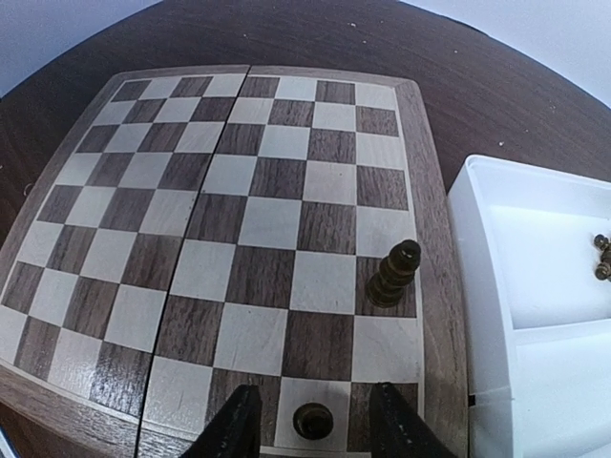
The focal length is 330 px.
Question: How should the TCP move, along its own three axes, to reach the white tray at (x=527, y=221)? No need to be exact.
Answer: 16 cm to the right, 1 cm up and 12 cm forward

